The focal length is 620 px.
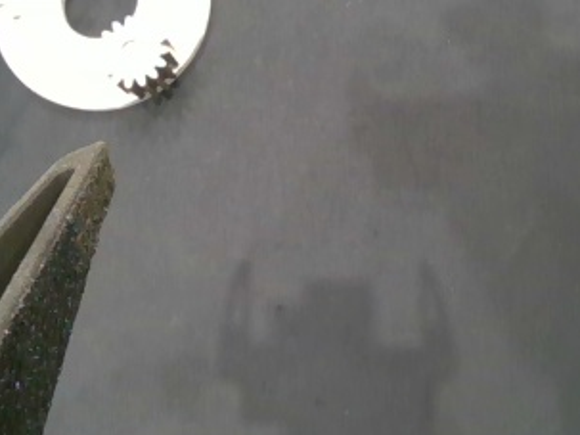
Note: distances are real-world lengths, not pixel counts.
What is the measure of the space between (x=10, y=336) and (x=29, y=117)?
339 mm

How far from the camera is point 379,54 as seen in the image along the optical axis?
0.37 metres

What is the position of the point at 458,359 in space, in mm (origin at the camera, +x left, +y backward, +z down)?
(-96, -355, 80)

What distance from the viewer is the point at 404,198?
0.36 m

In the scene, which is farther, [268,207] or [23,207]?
[268,207]

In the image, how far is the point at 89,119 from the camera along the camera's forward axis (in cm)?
38.3

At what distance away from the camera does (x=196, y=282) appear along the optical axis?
14.60 inches

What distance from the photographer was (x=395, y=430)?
0.35 metres

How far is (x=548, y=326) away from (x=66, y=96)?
31.5 cm

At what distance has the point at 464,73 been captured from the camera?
14.46 inches

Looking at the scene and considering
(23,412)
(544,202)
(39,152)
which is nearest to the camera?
(23,412)

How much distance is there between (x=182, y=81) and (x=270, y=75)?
55mm

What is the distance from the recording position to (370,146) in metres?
0.37

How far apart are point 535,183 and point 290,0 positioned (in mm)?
184

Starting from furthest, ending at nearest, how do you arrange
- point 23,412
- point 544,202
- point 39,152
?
1. point 39,152
2. point 544,202
3. point 23,412

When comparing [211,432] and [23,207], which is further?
[211,432]

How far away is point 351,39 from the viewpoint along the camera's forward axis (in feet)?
1.23

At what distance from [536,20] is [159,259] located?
26.8 centimetres

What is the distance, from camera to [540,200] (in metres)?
0.36

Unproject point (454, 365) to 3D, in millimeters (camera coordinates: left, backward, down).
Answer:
(-93, -355, 83)

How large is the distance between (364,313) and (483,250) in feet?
0.26

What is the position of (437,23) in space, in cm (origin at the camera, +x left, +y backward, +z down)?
(-8.9, -37.1, -11.7)
